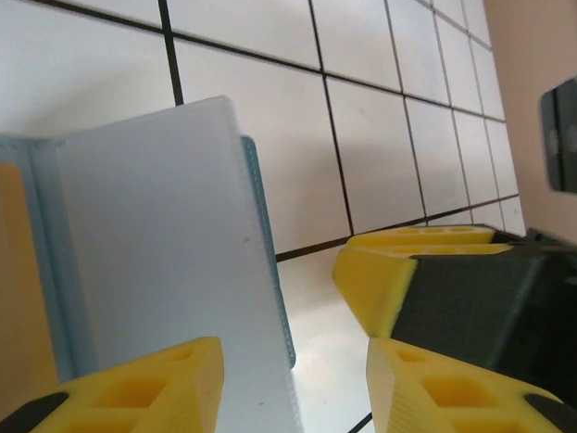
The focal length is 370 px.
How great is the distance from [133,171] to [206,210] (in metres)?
0.029

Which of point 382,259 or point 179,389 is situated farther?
point 382,259

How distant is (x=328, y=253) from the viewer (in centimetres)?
19.9

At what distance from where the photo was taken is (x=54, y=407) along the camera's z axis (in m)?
0.060

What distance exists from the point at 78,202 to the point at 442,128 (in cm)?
31.4

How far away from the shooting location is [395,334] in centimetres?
12.5

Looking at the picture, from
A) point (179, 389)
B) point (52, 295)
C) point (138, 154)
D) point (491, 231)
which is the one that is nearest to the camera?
point (179, 389)

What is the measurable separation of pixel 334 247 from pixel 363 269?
6.6 cm

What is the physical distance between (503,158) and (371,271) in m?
0.421

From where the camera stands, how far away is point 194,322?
12.9 centimetres

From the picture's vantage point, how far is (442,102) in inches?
13.54

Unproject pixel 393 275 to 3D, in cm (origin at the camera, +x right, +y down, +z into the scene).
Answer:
(3.6, 2.0, 12.4)

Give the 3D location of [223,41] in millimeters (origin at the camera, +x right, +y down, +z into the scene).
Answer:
(-30, -80, 169)

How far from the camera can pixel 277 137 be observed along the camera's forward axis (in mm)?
184

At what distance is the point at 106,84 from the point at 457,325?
0.145 metres

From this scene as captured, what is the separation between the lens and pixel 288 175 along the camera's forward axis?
18.6 centimetres

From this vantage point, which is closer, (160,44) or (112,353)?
(112,353)

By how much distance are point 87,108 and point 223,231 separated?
0.063 metres

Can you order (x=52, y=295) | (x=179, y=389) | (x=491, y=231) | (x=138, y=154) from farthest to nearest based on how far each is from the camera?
1. (x=491, y=231)
2. (x=138, y=154)
3. (x=52, y=295)
4. (x=179, y=389)

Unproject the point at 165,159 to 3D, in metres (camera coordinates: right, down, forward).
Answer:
(-0.044, -0.021, 0.131)

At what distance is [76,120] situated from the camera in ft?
0.394

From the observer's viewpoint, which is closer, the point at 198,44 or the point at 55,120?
the point at 55,120

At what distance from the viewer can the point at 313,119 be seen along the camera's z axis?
0.206 m
